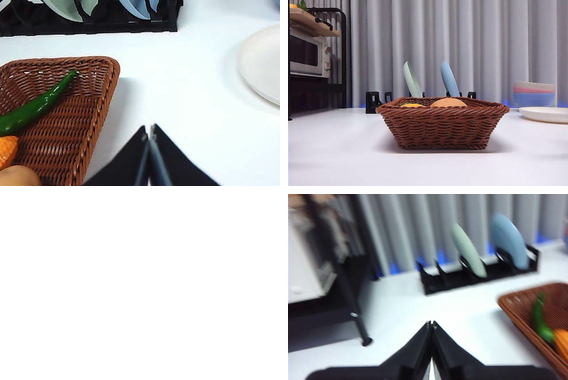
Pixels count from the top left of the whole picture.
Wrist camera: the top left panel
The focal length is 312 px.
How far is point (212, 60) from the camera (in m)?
0.524
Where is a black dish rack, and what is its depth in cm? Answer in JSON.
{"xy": [89, 28], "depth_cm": 64.6}
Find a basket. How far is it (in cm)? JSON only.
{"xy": [108, 75], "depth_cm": 42.2}
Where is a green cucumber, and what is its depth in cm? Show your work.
Location: (19, 115)
Edge pixels: (14, 109), (25, 127)
Size in pixels = √((25 - 14)² + (127 - 109)²) = 21 px
Physical size ≈ 3.0 cm
Distance = focal length × physical size / size in pixels = 312 × 3.0 / 21 = 44.6 cm
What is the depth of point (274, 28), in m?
0.519
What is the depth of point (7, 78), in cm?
47.0
